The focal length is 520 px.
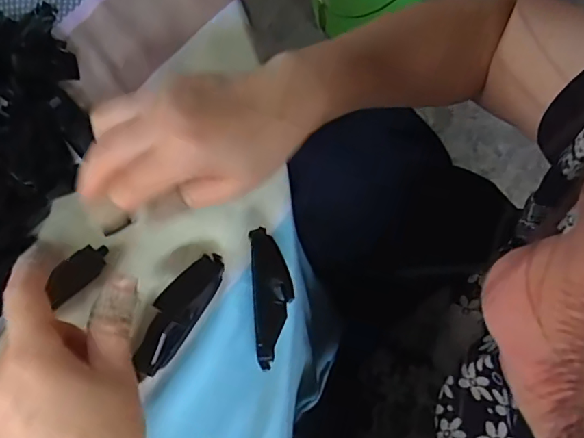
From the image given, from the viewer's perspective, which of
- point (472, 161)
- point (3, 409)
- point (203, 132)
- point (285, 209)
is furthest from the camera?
point (472, 161)

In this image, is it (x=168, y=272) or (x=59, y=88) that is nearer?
(x=168, y=272)

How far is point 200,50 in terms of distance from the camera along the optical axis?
1.221 ft

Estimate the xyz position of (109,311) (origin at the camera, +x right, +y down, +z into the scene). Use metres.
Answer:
(-0.089, 0.045, 0.252)

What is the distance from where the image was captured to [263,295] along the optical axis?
0.980ft

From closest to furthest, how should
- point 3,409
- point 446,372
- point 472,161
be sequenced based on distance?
point 3,409
point 446,372
point 472,161

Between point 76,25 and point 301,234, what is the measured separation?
9.49 inches

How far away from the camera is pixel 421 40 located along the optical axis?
14.30 inches

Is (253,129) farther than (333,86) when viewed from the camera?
No

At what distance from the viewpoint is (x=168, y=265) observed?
0.319 m

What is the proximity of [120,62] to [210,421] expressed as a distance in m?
0.249

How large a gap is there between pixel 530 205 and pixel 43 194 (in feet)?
0.999

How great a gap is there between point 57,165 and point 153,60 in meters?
0.106

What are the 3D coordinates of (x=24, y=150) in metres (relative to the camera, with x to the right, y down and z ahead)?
(-0.163, -0.042, 0.315)

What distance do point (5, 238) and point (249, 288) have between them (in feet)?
0.481

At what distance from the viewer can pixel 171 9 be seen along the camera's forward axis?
1.286ft

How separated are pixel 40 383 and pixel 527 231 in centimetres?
30.0

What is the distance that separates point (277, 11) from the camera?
1459mm

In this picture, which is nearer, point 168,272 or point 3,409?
point 3,409

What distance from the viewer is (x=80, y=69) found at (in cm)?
36.3

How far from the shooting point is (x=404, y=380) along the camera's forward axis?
436mm

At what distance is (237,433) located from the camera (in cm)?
28.3

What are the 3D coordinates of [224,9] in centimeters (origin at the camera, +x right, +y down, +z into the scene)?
(-5.0, -15.7, 38.9)
